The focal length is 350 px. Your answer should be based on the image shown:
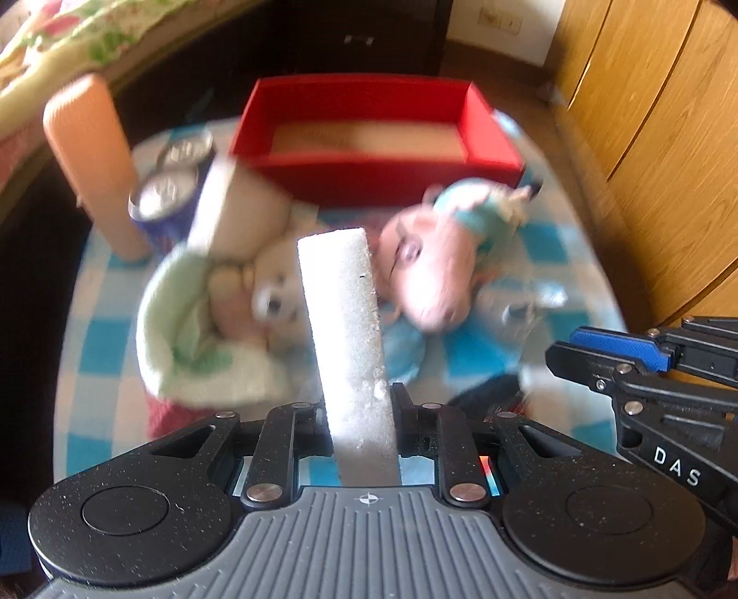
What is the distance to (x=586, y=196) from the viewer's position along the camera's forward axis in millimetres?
778

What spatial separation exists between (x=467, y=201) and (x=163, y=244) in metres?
0.233

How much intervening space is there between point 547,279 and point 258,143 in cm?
34.9

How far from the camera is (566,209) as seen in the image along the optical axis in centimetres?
37.3

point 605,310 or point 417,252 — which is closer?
point 417,252

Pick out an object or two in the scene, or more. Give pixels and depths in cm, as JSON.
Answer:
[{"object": "pale green towel", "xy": [185, 350], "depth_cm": 20.9}, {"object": "cream teddy bear", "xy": [277, 300], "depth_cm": 22.5}, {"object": "open red box", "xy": [378, 184], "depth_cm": 31.3}, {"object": "white sponge block", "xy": [344, 337], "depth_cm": 9.8}, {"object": "blue-and-white checked tablecloth", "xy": [466, 355], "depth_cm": 28.0}, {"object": "pink pig plush", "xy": [434, 277], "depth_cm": 22.8}]

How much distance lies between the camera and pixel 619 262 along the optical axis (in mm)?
604

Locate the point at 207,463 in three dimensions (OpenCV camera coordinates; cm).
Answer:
(-3.6, 3.5, 6.7)

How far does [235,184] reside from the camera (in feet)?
0.637

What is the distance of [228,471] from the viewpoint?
75 millimetres

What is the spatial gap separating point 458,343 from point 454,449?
217 mm

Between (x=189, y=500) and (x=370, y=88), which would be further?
(x=370, y=88)

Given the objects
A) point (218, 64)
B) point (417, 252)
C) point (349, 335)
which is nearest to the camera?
point (349, 335)

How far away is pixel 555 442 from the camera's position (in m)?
0.078

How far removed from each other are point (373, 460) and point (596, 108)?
1061 millimetres

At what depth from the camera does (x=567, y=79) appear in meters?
0.844

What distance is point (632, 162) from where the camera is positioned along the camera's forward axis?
548 mm

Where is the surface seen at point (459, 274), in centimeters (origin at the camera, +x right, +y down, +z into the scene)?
(6.3, -2.6, 23.4)
